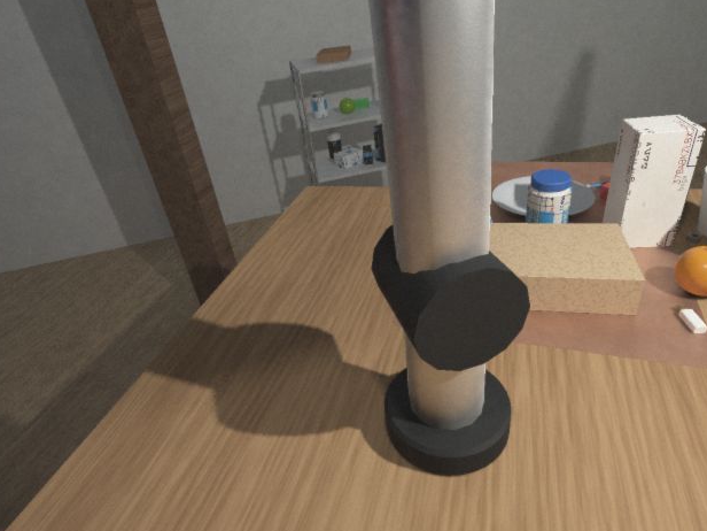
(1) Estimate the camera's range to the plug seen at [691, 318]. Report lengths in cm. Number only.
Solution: 54.9
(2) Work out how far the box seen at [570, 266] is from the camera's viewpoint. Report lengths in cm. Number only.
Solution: 59.0
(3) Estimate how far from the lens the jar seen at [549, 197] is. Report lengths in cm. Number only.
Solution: 68.6
